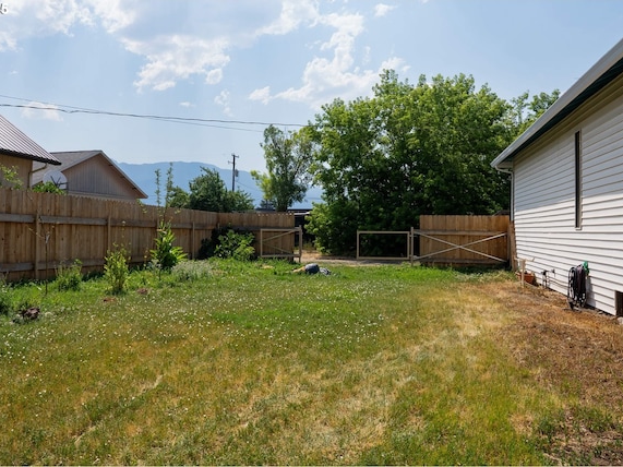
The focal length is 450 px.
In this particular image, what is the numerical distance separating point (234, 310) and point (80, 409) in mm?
3357

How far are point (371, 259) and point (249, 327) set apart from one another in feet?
44.1

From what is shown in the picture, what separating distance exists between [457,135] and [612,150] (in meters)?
14.4

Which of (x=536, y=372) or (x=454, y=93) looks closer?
(x=536, y=372)

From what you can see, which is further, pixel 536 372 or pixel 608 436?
pixel 536 372

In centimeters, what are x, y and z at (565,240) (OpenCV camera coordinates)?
(492, 14, 879)

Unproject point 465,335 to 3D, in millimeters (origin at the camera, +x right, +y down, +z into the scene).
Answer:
(1844, 1223, 5434)

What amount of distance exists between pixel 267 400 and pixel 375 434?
0.91 metres

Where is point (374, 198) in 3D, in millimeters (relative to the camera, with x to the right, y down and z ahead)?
(2938, -1649, 21026)

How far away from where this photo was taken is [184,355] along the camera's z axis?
453cm

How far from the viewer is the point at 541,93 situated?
2513cm

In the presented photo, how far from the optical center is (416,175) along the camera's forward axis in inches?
811

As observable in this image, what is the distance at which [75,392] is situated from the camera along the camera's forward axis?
140 inches

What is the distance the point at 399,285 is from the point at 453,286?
4.08ft

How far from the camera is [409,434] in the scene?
9.51ft

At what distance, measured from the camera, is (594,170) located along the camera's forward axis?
24.4 feet

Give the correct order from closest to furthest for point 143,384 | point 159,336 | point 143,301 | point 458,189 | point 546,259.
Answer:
point 143,384 → point 159,336 → point 143,301 → point 546,259 → point 458,189

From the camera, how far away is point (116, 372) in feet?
13.1

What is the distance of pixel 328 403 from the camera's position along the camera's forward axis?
3.42 m

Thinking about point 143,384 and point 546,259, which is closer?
point 143,384

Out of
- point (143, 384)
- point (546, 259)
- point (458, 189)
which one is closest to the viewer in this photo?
point (143, 384)

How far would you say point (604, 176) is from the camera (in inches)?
276

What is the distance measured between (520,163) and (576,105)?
4828 mm
